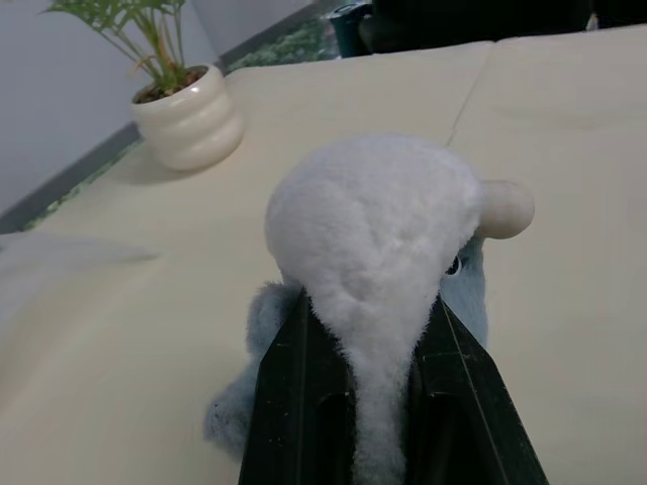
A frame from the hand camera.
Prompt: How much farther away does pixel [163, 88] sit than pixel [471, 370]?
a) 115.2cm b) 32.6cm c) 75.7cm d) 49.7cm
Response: b

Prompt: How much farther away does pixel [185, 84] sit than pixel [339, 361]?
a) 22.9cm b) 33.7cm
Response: b

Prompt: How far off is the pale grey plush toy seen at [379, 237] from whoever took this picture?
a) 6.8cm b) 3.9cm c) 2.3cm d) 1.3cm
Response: a

